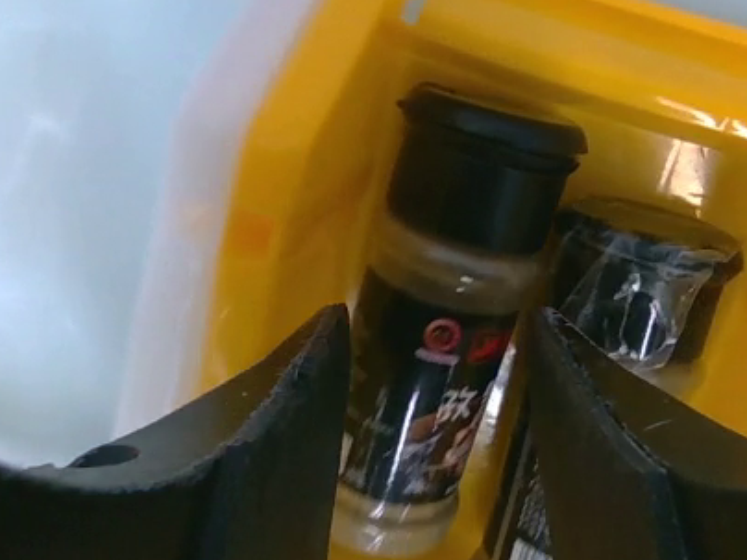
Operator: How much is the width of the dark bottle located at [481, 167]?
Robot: roughly 3.3 cm
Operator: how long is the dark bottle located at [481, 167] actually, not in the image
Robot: roughly 10.2 cm
